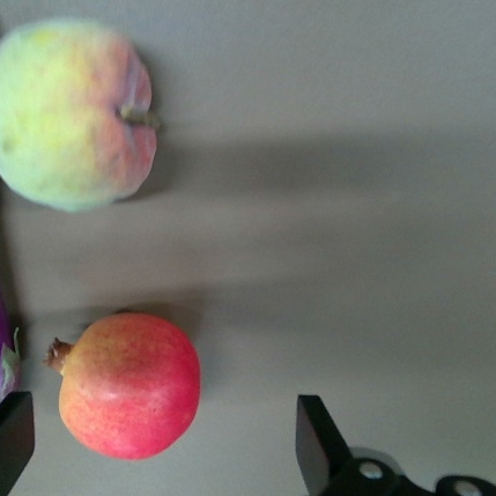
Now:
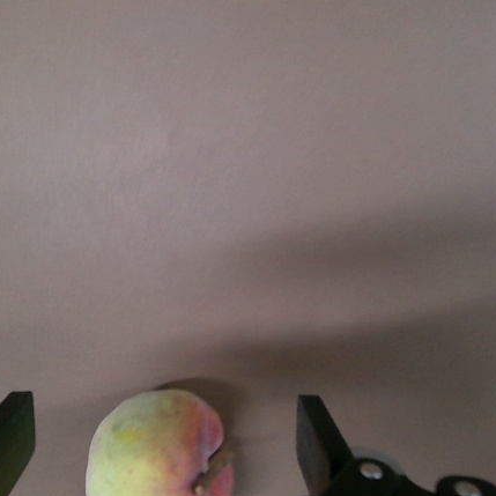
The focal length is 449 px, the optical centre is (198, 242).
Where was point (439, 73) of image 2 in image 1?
out of view
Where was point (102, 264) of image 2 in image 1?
out of view
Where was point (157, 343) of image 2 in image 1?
out of view
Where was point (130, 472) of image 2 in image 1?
[40, 71]
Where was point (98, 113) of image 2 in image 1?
out of view
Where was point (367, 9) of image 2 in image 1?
out of view
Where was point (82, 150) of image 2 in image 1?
out of view
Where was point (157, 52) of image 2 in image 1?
out of view
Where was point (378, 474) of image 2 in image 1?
on the gripper
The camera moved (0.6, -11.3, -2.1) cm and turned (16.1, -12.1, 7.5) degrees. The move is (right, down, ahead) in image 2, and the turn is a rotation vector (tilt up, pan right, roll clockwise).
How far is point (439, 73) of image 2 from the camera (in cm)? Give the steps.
In image 1: out of view, so can't triangulate
Estimated depth: about 22.7 cm
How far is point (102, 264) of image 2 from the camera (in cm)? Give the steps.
In image 1: out of view, so can't triangulate
Estimated depth: about 26.6 cm
